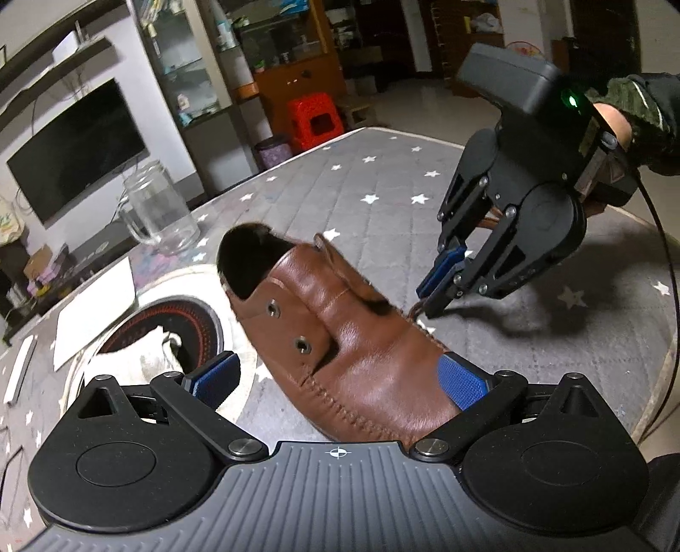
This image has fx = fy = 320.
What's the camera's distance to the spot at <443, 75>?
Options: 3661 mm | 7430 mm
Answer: 3661 mm
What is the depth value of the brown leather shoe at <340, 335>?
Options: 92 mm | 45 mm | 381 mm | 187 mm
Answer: 187 mm
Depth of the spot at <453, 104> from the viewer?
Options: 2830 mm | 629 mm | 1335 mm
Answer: 2830 mm
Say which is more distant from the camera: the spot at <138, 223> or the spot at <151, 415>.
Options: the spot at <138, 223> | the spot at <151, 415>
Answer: the spot at <138, 223>
